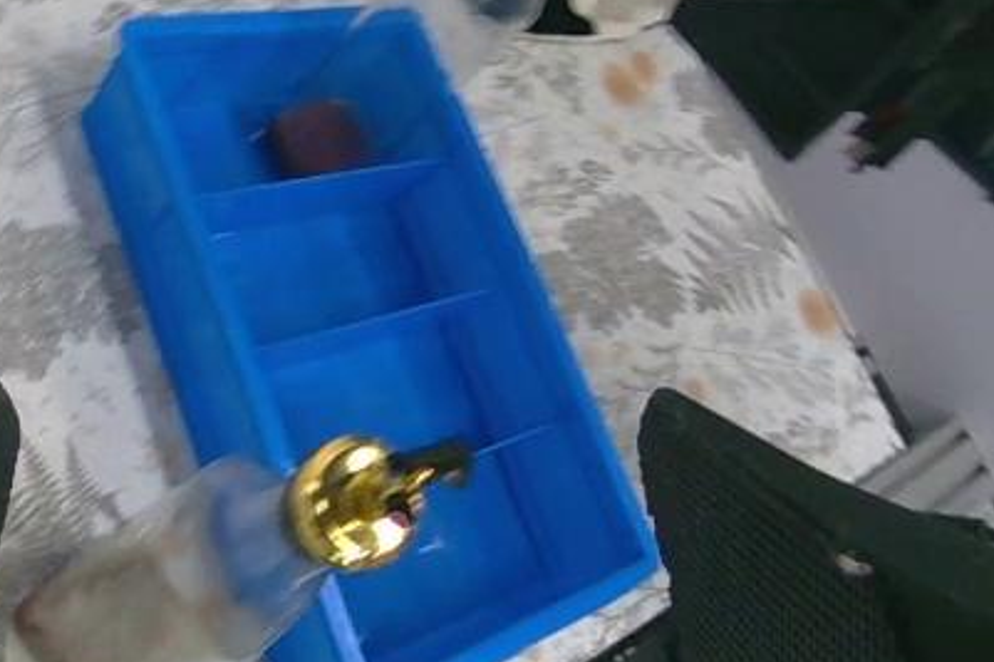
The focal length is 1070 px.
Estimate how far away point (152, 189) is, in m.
0.530
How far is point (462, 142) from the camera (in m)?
0.609
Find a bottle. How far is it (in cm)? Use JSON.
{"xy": [174, 598], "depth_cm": 33.1}
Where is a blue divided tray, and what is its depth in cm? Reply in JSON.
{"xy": [343, 288], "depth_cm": 62.4}
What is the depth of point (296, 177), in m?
0.622
